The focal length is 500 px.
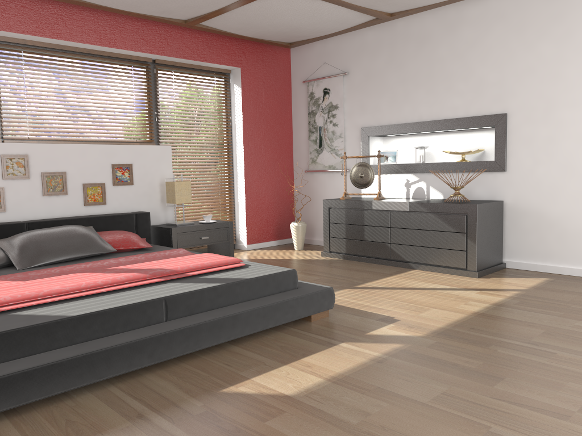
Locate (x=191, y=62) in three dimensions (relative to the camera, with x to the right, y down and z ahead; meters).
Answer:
(-1.06, -1.66, 5.38)

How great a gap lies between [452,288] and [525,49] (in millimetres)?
2144

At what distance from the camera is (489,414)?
1.86m

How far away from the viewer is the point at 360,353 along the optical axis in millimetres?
2506

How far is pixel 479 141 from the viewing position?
487cm

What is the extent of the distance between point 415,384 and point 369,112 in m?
3.83

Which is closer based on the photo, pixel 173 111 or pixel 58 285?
pixel 58 285

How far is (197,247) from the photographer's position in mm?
5644

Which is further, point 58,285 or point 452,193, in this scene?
point 452,193

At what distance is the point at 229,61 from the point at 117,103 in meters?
1.37

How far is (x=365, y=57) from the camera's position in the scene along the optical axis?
545cm

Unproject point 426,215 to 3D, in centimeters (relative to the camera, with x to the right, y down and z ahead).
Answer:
(119, -2, 444)

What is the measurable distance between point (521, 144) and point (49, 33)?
4160 millimetres

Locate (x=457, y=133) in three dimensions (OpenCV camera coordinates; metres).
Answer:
(1.66, -0.85, 5.02)

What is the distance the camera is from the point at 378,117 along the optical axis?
5396 mm

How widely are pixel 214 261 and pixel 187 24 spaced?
2816 mm

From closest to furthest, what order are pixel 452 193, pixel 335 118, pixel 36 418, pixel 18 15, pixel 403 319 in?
pixel 36 418
pixel 403 319
pixel 18 15
pixel 452 193
pixel 335 118

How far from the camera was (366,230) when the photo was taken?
16.2ft

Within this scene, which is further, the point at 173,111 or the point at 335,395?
the point at 173,111

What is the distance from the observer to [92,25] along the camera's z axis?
14.9ft

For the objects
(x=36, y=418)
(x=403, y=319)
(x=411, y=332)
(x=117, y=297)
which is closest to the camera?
(x=36, y=418)

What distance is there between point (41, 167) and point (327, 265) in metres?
2.67

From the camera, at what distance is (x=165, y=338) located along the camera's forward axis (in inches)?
92.0
